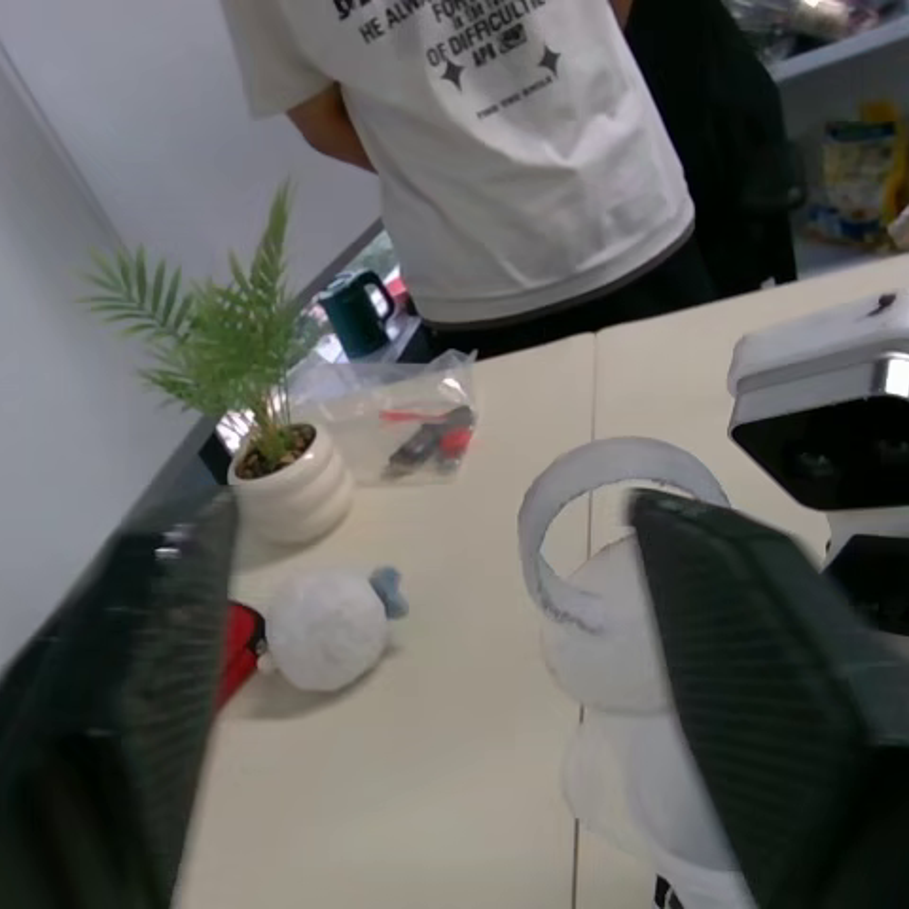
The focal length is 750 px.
Query: With the white ball as the fixed target, is the white printed T-shirt at (504, 114) moved down or up in the image?
Result: down
Query: Compared with 3.8 cm, is the white ball wider?
Result: yes
Query: Is the white ball closer to the camera or farther from it than the white printed T-shirt at (504, 114)?
Result: closer
Query: Tell me whether the white printed T-shirt at (504, 114) is left or right of the white ball in the image.
Result: right
